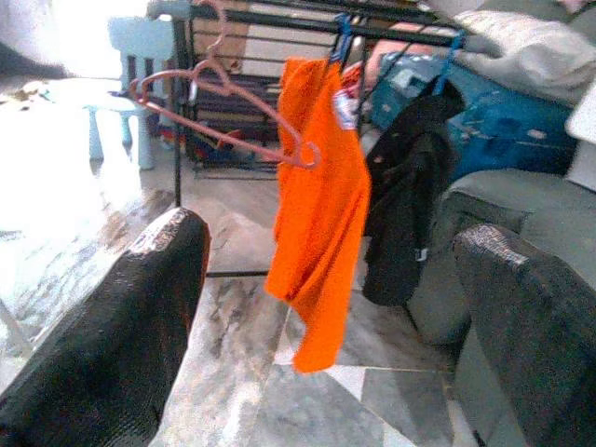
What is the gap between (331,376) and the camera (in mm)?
951

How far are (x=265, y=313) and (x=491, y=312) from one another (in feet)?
3.392

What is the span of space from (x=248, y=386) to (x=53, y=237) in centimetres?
83.5

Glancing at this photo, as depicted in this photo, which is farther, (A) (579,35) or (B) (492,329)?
(A) (579,35)

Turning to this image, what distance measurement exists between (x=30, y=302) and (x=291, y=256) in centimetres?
80.1

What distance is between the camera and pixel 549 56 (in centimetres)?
90.3

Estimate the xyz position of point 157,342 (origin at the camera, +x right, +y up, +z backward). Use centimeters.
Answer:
(-2.6, -2.3, -7.1)

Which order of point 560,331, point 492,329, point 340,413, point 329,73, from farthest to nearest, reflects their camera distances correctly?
point 340,413 → point 329,73 → point 492,329 → point 560,331

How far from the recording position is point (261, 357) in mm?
962

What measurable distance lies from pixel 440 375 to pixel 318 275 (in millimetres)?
613

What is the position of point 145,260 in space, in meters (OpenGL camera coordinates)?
(-0.029, -0.007, -0.073)

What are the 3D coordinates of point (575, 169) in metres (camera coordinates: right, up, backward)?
(0.633, 0.118, -0.857)

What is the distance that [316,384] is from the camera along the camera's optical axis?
3.039 ft

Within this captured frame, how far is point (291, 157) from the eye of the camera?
1.952ft

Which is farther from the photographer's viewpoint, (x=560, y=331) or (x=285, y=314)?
(x=285, y=314)

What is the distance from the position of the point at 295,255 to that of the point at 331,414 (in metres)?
0.459

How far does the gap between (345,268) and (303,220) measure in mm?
112

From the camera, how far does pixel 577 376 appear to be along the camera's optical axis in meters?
0.064

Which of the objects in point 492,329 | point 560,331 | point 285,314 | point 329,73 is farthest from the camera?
point 285,314

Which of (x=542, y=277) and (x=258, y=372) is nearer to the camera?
(x=542, y=277)

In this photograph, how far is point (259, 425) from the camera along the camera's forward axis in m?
0.828

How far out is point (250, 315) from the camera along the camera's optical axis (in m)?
1.068

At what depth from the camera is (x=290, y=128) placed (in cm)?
59.1
